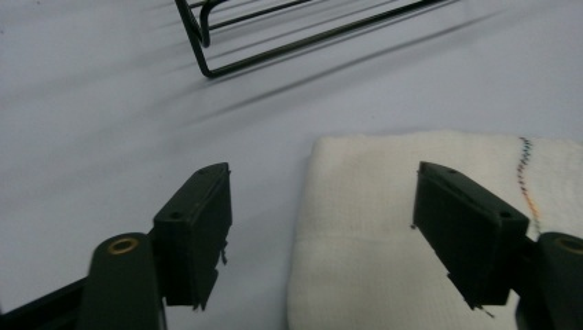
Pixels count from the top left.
Q1. Is it the spot at pixel (x=268, y=32) or the spot at pixel (x=440, y=271) that's closer to the camera?
A1. The spot at pixel (x=440, y=271)

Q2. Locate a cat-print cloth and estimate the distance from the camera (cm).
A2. Can't see any cat-print cloth

Q3. Where along the depth axis is the spot at pixel (x=425, y=173), counting from the camera?
A3. ~9.4 cm

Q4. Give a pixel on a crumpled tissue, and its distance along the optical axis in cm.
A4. Crumpled tissue not found

Q5. Depth of the cloth near (x=404, y=227) from the viewer?
A5. ~13.2 cm

